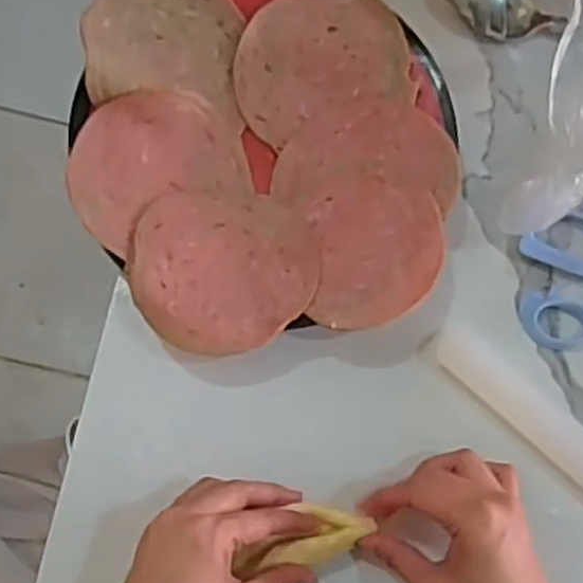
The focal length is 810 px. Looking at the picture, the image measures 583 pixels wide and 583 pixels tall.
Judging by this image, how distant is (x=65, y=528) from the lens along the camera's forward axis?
455 mm

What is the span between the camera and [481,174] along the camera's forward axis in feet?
1.67

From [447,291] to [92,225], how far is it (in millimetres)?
207

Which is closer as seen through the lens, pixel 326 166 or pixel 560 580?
pixel 560 580

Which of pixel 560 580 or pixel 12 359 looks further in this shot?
pixel 12 359

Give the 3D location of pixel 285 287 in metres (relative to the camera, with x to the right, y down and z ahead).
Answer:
(-0.003, -0.001, 0.463)

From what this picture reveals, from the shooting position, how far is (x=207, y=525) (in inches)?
14.73

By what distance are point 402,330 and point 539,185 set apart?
0.11m

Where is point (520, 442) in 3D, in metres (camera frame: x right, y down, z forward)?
(0.135, 0.089, 0.460)

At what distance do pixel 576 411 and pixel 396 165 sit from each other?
0.18 metres

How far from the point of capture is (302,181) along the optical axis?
499 mm

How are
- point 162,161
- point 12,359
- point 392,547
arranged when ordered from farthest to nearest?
point 12,359 → point 162,161 → point 392,547

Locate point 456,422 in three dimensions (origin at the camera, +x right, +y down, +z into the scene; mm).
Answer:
(98, 78, 468)

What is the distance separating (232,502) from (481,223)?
22.8 centimetres

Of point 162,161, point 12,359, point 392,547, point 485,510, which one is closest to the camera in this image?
point 485,510

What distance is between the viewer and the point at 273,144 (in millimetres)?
509

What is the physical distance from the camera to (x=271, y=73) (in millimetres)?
518

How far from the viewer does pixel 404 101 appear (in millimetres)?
493

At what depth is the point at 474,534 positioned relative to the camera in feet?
1.23

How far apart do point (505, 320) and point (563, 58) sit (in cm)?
14.5

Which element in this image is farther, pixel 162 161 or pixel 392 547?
pixel 162 161

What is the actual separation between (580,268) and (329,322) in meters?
0.16

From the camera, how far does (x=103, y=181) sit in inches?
18.93
